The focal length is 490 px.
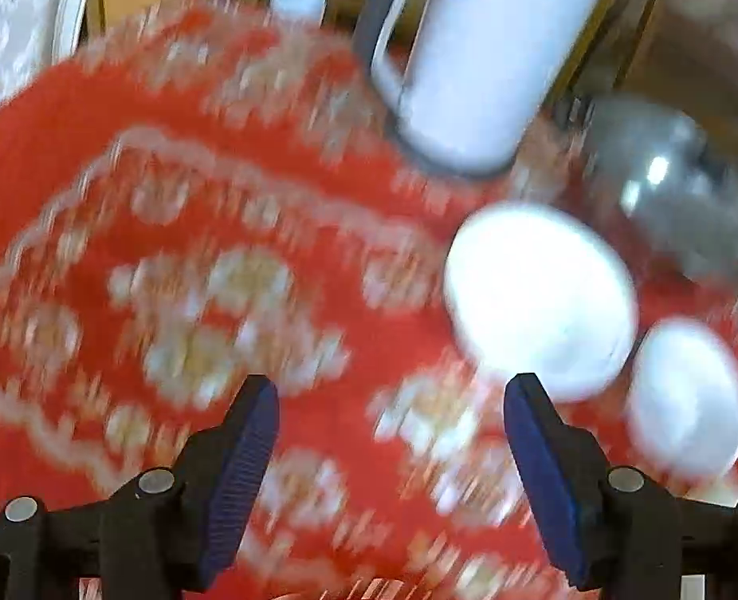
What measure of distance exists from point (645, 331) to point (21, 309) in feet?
1.723

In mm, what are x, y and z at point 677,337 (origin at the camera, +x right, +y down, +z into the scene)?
(259, 37, 357)

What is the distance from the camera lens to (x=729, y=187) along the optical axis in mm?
460

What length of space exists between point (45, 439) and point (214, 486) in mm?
253

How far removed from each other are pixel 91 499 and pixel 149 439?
0.184ft

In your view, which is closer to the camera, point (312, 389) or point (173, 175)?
point (312, 389)

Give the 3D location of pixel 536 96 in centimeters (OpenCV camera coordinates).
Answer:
(15.2, -18.2, 40.0)

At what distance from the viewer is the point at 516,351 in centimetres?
36.5

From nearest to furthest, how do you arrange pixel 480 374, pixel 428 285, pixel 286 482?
pixel 286 482 < pixel 480 374 < pixel 428 285

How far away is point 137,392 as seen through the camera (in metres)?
0.289

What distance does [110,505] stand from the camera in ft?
0.242

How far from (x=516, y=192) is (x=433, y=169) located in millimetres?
91

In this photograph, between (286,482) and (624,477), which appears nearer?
(624,477)

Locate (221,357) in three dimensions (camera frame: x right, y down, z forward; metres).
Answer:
(-0.098, 0.039, 0.316)

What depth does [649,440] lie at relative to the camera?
31.6 centimetres

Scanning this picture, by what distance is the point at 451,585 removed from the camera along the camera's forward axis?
0.870 feet

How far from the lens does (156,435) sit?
27.8 cm

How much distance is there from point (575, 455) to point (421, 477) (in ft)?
0.767

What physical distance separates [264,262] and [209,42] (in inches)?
13.07

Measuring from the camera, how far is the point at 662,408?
1.186ft

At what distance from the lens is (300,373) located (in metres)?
0.323

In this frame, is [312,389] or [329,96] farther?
[329,96]

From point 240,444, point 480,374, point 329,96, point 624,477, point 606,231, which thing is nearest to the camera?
point 624,477
